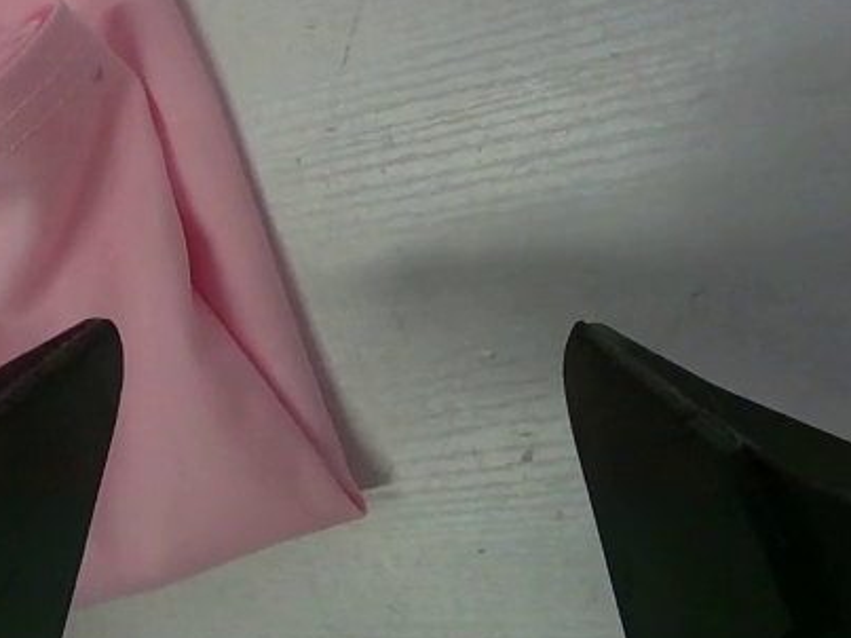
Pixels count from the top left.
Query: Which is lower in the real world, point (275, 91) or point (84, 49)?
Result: Point (275, 91)
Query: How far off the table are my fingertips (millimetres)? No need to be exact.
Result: 55 millimeters
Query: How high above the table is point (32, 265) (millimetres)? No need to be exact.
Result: 18 millimeters
